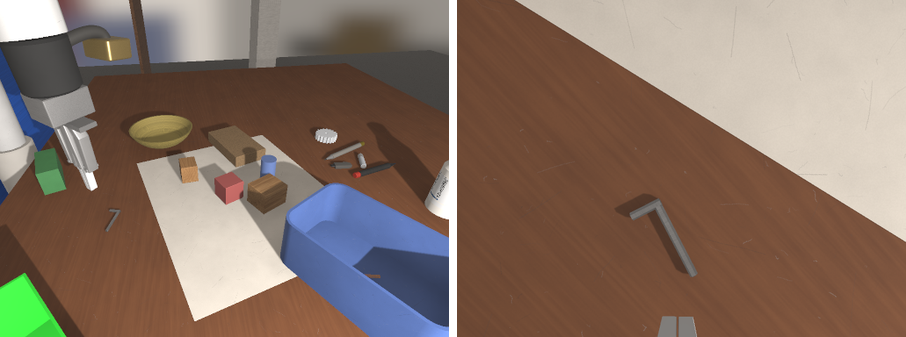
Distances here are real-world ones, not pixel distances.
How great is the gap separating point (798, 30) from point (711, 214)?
11.0 cm

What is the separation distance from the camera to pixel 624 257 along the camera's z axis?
244mm

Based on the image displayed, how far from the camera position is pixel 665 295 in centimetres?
24.6

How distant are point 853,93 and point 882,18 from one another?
0.138ft

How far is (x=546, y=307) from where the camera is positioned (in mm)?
246

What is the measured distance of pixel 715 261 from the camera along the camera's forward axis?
0.244 metres

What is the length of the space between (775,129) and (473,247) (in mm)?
178

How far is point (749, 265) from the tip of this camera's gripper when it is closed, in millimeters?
90

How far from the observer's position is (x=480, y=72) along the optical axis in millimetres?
235

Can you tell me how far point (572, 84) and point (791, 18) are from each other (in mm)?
123

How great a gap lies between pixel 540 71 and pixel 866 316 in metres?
0.226

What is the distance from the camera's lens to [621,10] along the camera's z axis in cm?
23.3

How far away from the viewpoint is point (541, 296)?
245mm

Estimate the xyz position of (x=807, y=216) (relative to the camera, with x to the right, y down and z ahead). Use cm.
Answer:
(7.0, 2.7, 24.3)

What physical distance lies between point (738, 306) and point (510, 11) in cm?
20.4

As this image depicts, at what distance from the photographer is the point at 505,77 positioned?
0.236 meters

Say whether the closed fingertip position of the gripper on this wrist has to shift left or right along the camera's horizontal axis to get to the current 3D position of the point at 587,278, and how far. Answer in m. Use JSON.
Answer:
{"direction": "left", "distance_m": 0.051}

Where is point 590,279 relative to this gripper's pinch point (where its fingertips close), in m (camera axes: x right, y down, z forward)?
(-0.049, 0.001, 0.080)

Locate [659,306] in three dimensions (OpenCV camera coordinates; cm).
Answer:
(-1.2, 7.8, 24.6)

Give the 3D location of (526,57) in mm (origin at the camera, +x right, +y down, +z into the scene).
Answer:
(-83, -60, 235)

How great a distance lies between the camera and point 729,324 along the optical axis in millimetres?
247
